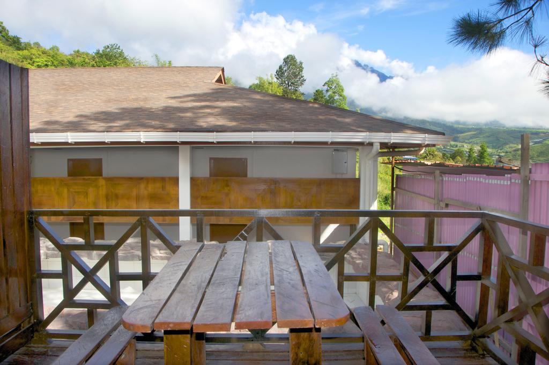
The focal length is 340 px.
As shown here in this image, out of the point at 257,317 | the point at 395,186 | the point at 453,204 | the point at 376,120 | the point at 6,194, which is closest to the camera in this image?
the point at 257,317

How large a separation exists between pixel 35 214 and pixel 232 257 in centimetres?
154

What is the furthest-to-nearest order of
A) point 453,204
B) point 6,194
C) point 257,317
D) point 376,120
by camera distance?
point 376,120 → point 453,204 → point 6,194 → point 257,317

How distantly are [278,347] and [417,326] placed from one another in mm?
3958

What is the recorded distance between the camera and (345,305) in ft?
4.64

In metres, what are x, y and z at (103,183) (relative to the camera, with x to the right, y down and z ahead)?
(-3.57, 0.03, 7.14)

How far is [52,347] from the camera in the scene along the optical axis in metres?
2.41

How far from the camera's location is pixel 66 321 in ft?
19.3

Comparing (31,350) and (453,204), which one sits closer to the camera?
(31,350)

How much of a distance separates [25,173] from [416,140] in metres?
5.96

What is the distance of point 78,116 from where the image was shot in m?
7.24

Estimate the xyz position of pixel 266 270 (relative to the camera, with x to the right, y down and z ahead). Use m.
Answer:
(-0.04, 0.47, 1.83)

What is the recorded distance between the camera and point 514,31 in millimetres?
6312

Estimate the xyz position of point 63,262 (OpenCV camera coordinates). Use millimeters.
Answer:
(-1595, 606, 2592)

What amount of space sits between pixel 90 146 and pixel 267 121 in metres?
3.53

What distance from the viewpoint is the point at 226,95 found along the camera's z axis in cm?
892

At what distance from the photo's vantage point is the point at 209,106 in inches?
312

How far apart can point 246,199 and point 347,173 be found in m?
2.35

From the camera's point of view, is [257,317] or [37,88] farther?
[37,88]

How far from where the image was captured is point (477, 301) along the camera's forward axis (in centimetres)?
263

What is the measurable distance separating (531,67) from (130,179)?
785 cm

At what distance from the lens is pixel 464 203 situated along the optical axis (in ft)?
17.7

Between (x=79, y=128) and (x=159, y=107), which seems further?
(x=159, y=107)
